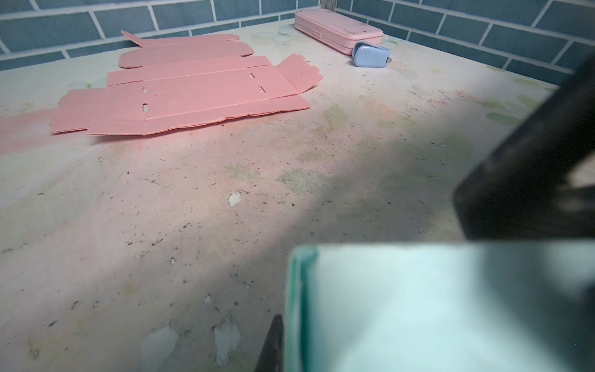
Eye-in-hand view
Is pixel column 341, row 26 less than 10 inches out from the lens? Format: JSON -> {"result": false}
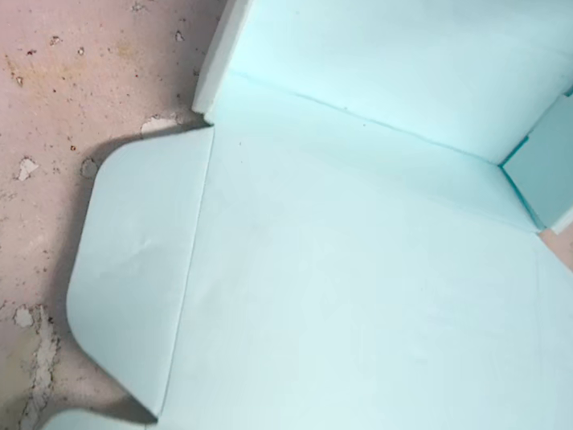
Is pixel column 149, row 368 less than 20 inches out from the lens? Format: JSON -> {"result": true}
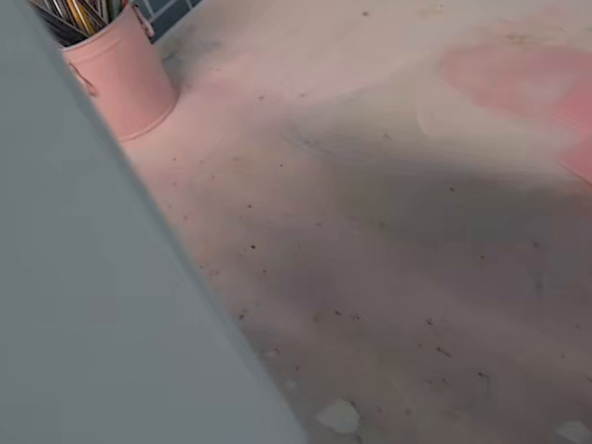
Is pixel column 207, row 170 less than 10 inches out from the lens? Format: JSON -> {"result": false}
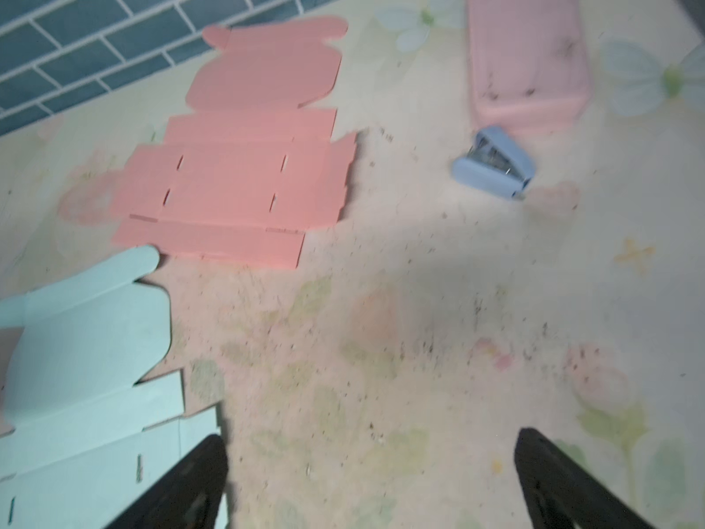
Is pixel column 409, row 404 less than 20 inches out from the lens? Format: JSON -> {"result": true}
